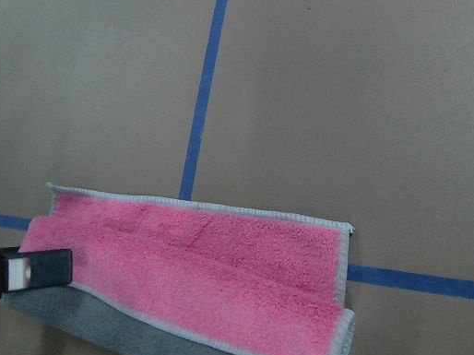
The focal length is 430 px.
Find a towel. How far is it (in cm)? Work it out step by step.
Location: (241, 282)
Endpoints: (171, 335), (224, 207)
Size in the image = sqrt((224 - 171)^2 + (335 - 207)^2) = 139 px
Actual size: about 8.9 cm
Distance = focal length * actual size / size in the image = 430 * 8.9 / 139 = 27.5 cm
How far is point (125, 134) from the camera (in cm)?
34.0
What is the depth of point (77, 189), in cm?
33.8
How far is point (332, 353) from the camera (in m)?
0.243
